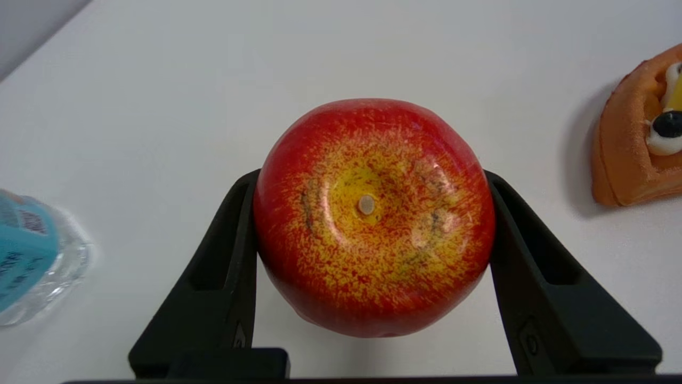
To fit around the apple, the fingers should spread 6.3 cm.
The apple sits 8.6 cm from the camera.
